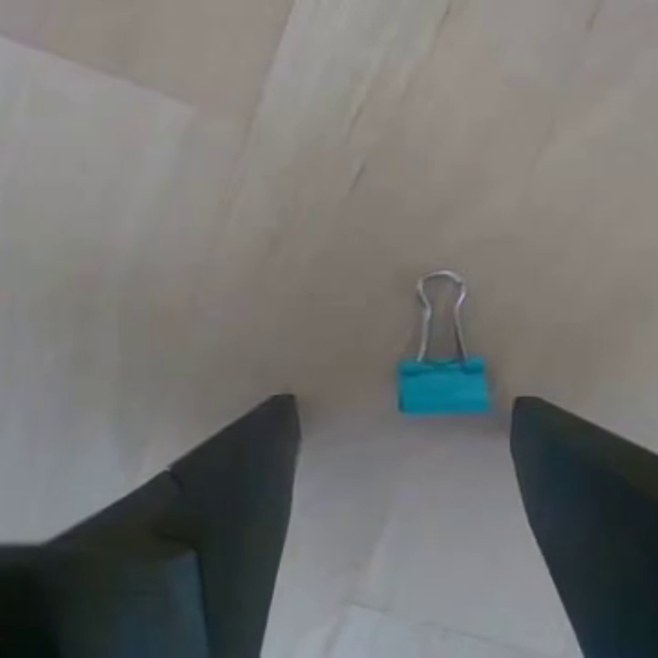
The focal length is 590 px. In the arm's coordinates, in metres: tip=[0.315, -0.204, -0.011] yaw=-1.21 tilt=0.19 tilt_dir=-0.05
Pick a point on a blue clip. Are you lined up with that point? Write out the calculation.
Blue clip: pixel (443, 381)
Where the gripper would land: (391, 424)
Offset right in the picture ≈ 0.009 m
Offset up in the picture ≈ 0.009 m
Picture right, in the arm's axes = (cos(yaw), sin(yaw)) = (cos(-1.21), sin(-1.21)) = (0.353, -0.936)
Picture up, in the arm's axes = (-sin(yaw), cos(yaw)) = (0.936, 0.353)
Move = offset right × picture right + offset up × picture up = 0.009 × (0.353, -0.936) + 0.009 × (0.936, 0.353) = (0.012, -0.005) m
Target = tip + move = (0.315, -0.204) + (0.012, -0.005) = (0.327, -0.209) m
Distance to move = √(0.012² + (-0.005)²) = 0.013 m
Lined up (within 0.02 m)? 0.013 < 0.02, so yes
